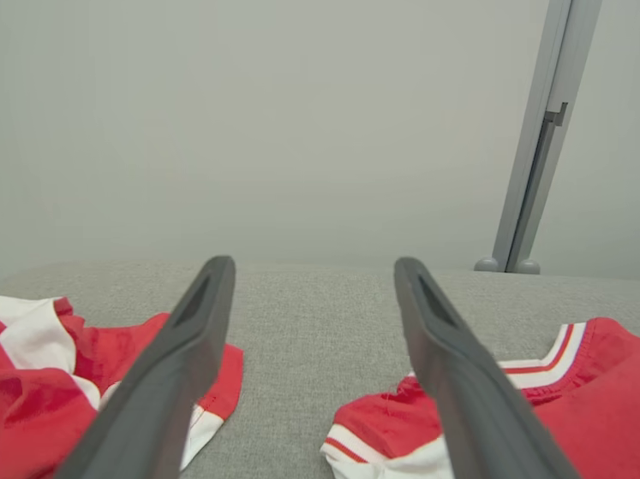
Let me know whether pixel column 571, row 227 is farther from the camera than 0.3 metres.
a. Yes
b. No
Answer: a. Yes
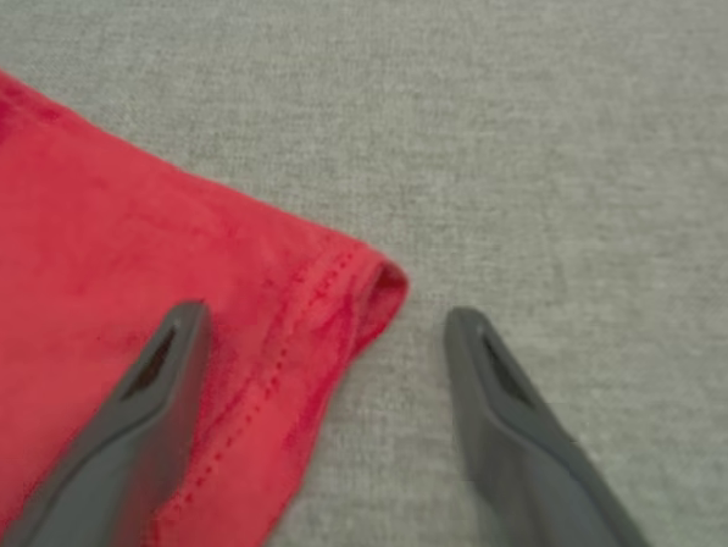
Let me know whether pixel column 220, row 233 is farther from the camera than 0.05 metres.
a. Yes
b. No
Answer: a. Yes
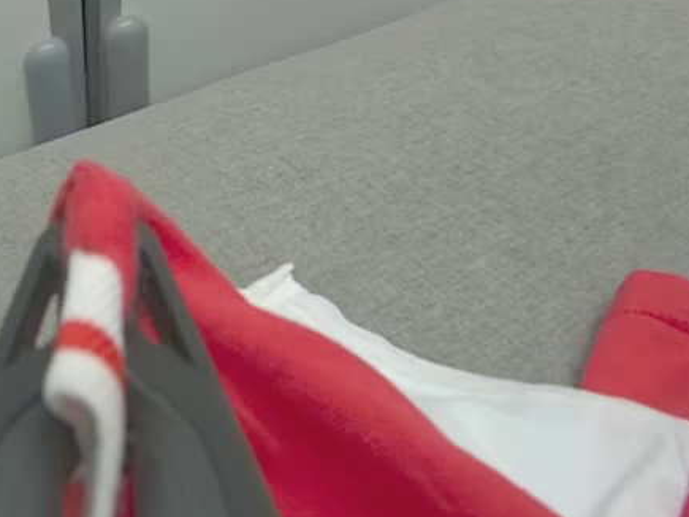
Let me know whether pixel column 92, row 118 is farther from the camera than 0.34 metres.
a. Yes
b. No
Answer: a. Yes
